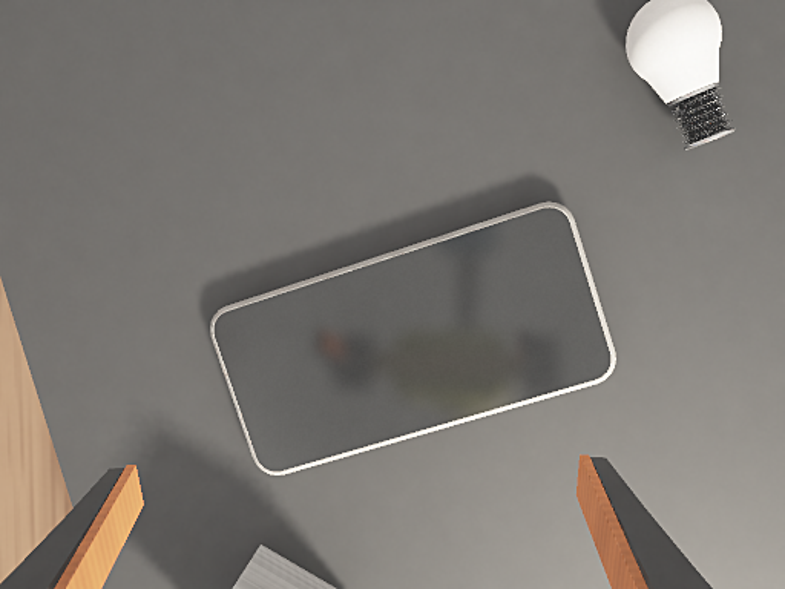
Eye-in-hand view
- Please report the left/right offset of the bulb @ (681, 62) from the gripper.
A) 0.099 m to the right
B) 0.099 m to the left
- A
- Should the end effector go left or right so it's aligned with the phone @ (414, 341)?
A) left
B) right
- B
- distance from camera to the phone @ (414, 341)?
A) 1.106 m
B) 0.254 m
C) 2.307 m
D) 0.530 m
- B
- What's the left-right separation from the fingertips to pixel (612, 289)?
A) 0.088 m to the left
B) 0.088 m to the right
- B
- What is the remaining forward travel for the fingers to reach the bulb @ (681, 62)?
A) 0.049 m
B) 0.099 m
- B
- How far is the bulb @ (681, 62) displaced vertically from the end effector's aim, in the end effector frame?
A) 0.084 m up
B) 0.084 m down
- A
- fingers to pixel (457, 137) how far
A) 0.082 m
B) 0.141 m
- B
